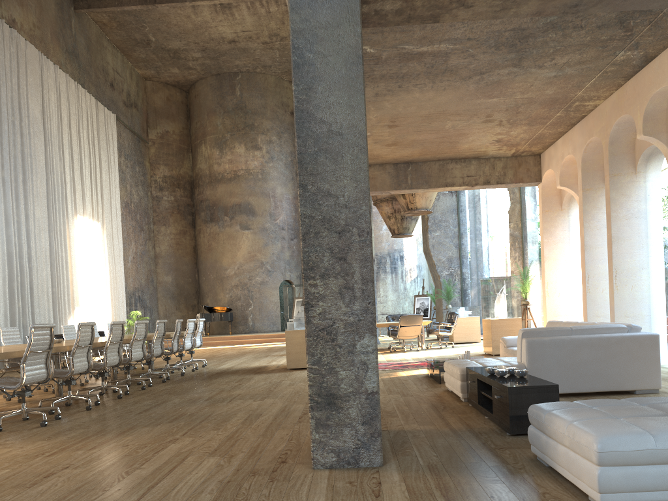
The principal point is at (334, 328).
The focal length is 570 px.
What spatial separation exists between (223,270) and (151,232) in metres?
3.47

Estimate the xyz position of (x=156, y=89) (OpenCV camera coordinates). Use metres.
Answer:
(-7.77, -10.49, 25.16)

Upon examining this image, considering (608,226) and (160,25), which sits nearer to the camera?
(608,226)

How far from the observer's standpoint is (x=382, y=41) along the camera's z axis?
20.1 feet

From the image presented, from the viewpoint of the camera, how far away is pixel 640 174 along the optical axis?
27.0 ft

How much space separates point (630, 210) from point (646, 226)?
0.33 meters

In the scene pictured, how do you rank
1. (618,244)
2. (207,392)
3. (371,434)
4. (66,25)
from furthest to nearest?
(66,25), (618,244), (207,392), (371,434)

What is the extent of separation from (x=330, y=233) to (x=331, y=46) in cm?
115

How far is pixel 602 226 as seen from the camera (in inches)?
363

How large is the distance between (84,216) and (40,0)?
6139mm

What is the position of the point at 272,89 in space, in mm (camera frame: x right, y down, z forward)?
(-2693, -10409, 25039)

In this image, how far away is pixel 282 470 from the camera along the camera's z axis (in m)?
3.62

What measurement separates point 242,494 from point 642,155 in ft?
25.2

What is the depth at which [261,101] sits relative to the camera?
24.8m

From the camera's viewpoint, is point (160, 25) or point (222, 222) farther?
point (222, 222)

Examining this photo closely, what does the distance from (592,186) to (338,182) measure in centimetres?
713

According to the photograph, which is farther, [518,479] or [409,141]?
[409,141]

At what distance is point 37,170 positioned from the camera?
50.7 feet

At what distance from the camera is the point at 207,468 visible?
3.77m

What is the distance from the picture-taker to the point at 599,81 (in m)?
7.52

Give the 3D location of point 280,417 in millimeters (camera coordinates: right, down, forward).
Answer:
(-514, 863, 5547)

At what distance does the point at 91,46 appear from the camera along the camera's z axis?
19612mm

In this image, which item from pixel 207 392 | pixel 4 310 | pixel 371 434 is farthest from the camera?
pixel 4 310
